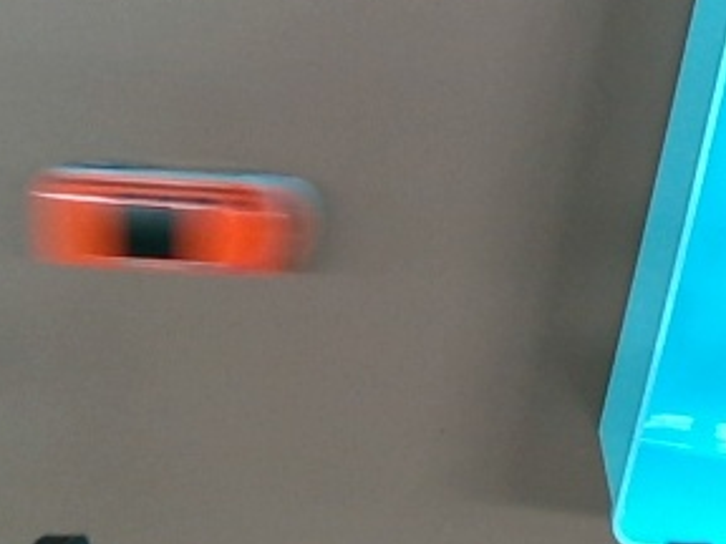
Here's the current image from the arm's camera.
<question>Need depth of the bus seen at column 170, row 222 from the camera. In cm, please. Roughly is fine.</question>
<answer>54 centimetres</answer>
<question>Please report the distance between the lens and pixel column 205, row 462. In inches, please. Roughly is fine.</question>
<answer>24 inches</answer>
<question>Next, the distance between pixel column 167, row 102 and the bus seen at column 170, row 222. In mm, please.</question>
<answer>67 millimetres</answer>
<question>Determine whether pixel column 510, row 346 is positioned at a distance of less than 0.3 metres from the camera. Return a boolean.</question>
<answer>False</answer>
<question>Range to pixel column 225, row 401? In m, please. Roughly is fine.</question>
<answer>0.59 metres</answer>
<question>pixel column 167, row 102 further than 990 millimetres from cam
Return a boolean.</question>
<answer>False</answer>
